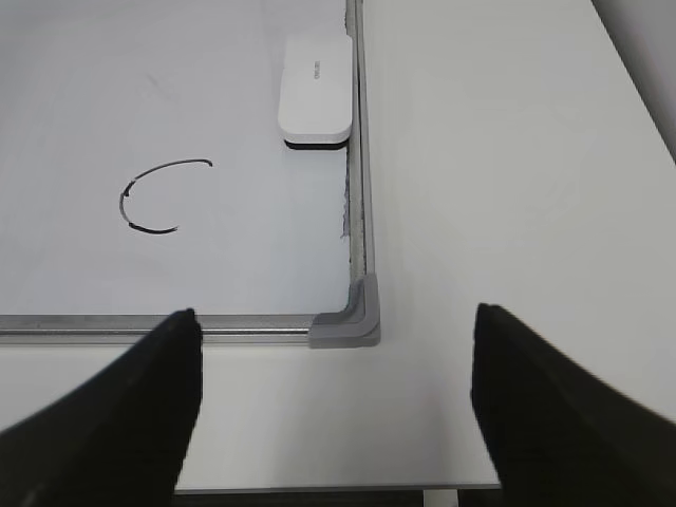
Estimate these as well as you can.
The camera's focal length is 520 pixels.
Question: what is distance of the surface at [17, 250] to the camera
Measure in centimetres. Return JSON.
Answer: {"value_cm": 38.1}

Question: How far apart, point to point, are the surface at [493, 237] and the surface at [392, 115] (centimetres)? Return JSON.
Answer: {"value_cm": 15.0}

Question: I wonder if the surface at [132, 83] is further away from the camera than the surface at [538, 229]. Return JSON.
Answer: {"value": true}

